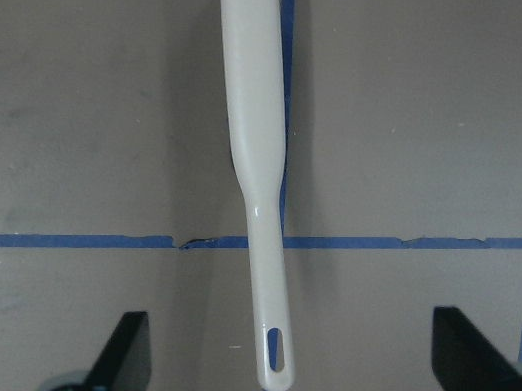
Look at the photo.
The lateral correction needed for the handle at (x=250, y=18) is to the left.
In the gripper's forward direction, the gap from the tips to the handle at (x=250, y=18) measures 162mm.
